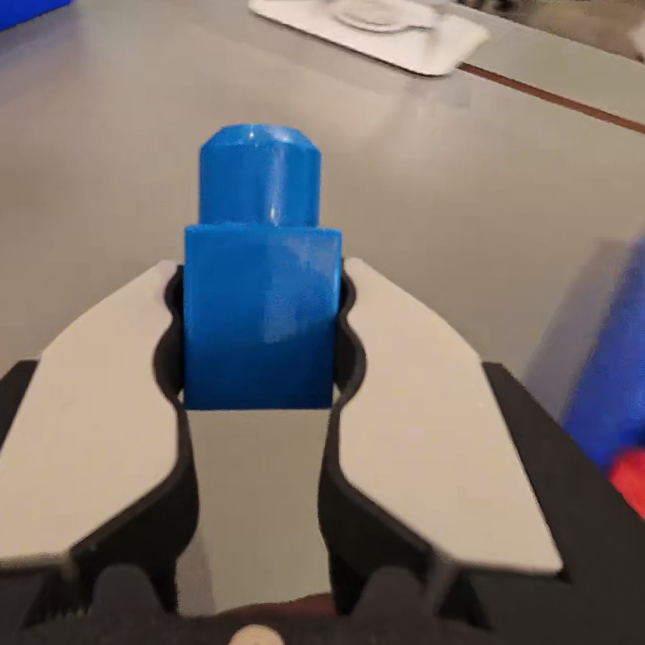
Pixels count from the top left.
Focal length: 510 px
Input: Depth estimate for the blue block at (260, 315), please.
A: 0.103m
B: 0.198m
C: 0.383m
Output: A
Input: The spot at pixel (506, 315) is how far from the camera?
A: 0.098m
B: 0.176m
C: 0.055m
D: 0.315m
Output: D
Input: Quick one: depth of the spot at pixel (321, 374)?
A: 0.027m
B: 0.214m
C: 0.054m
D: 0.108m
Output: D
